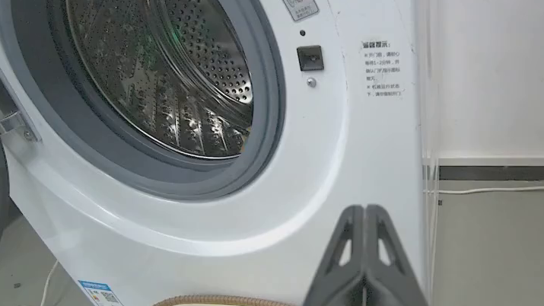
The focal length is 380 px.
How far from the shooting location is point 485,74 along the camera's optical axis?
74.6 cm

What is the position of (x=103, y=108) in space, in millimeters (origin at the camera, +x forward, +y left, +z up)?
(588, 230, 60)

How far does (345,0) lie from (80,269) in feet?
2.065

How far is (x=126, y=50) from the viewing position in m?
0.555

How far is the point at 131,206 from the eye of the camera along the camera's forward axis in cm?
56.9

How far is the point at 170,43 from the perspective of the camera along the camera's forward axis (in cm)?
52.5

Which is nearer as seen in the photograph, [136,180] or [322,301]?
[322,301]

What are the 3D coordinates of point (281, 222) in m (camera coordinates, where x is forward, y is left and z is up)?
(0.463, -0.011, -0.086)

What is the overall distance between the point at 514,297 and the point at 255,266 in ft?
1.515

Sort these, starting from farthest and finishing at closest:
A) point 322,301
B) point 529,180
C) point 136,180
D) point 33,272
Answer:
point 33,272
point 529,180
point 136,180
point 322,301

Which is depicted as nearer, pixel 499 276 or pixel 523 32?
pixel 499 276

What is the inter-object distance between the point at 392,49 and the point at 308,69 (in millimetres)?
86

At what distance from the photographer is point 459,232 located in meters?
0.727

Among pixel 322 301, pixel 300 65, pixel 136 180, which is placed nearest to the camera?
pixel 322 301

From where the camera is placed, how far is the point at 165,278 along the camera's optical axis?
0.602 meters

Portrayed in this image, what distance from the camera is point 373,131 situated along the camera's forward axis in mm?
335

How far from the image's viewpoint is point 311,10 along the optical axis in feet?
1.077

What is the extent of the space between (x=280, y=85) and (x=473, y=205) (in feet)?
2.090

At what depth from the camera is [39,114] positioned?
0.543 metres

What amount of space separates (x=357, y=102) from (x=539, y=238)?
60.2 cm

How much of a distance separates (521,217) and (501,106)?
25.4cm

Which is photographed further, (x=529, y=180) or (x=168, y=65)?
(x=529, y=180)

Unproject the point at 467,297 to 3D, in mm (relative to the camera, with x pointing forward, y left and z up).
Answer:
(590, -346, -258)
